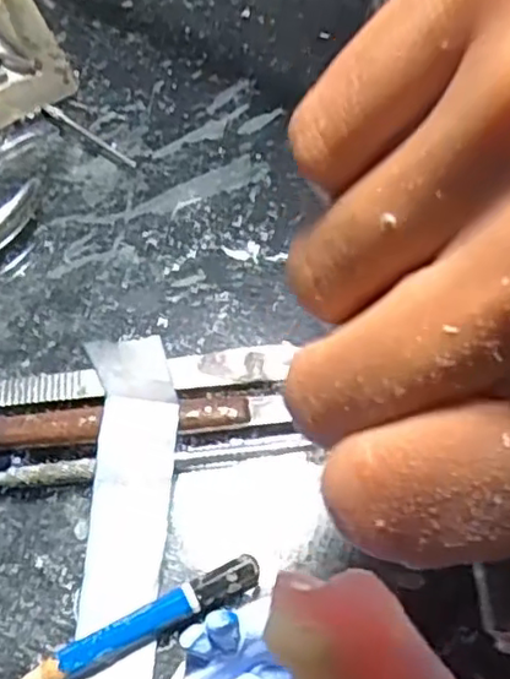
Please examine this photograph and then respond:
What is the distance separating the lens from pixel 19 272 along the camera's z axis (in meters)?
0.245

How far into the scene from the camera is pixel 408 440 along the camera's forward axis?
0.096 m

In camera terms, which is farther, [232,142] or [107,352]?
[232,142]

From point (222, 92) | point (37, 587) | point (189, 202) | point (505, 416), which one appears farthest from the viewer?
point (222, 92)

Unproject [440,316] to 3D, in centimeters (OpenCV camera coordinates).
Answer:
(2.3, -0.3, 9.2)

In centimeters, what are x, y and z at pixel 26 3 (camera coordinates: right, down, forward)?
(-7.5, -11.0, 25.2)

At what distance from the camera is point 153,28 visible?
0.304m

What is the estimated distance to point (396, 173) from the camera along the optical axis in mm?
98

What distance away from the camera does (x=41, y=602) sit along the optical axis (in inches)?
7.57

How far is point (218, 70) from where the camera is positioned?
0.959 ft

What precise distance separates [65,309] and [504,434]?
176mm

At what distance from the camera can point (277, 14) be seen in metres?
0.305

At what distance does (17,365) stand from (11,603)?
7.2cm

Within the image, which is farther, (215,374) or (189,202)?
(189,202)

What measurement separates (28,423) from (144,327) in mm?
47

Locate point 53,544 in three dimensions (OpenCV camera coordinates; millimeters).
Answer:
(-55, 56, 201)

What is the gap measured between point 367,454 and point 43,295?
168mm

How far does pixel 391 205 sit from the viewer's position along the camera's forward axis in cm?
9.9

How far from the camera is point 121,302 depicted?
0.239 metres

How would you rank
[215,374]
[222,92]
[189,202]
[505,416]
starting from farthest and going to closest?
1. [222,92]
2. [189,202]
3. [215,374]
4. [505,416]

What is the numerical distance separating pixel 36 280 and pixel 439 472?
0.600 ft

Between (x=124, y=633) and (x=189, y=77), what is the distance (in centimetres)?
20.3

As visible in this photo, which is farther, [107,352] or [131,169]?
[131,169]
